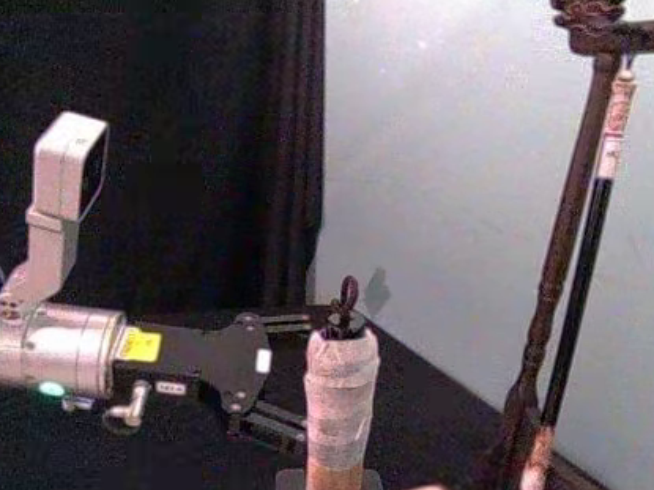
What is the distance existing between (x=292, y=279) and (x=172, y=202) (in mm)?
234

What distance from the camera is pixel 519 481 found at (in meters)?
0.360

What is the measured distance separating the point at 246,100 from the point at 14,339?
68.1cm

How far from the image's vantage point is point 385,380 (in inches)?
27.33

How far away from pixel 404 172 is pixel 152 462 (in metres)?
0.476

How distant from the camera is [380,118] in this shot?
2.800 ft

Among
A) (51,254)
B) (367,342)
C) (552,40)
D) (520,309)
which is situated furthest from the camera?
(520,309)

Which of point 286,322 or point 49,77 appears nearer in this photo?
point 286,322

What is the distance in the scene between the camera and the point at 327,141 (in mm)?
1001

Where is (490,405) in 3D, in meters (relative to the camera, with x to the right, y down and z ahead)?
(0.171, 0.169, 0.647)

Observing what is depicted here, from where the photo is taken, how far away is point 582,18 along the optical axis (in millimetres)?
334

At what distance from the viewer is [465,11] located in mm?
691

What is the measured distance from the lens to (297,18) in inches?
38.25

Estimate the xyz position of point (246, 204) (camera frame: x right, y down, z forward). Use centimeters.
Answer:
(-13.1, -6.5, 101.4)

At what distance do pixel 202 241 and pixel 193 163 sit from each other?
0.413 ft

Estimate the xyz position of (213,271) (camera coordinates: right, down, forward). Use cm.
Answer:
(-18.7, 4.5, 101.3)

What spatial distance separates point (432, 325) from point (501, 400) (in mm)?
141

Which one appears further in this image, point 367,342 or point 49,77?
point 49,77

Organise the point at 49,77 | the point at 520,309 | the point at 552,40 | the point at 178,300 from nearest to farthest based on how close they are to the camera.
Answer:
1. the point at 552,40
2. the point at 520,309
3. the point at 49,77
4. the point at 178,300

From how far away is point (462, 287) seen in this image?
2.301 feet

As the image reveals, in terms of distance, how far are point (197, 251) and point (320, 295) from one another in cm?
21.6

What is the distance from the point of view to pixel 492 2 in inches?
25.71
